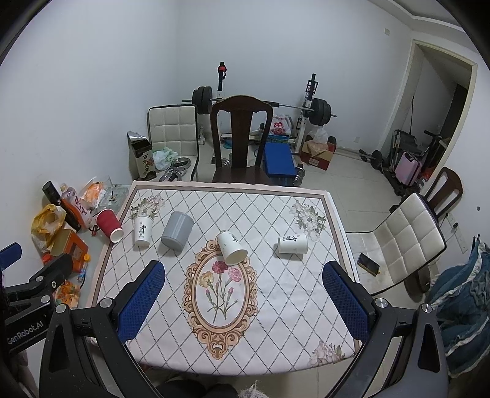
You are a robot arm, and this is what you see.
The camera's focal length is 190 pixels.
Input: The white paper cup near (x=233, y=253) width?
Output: It measures about 5.8 centimeters.
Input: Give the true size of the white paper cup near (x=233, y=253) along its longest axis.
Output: I'd put the white paper cup near (x=233, y=253) at 10.4 centimeters.
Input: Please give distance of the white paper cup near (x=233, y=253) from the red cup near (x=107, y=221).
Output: 45.9 centimeters
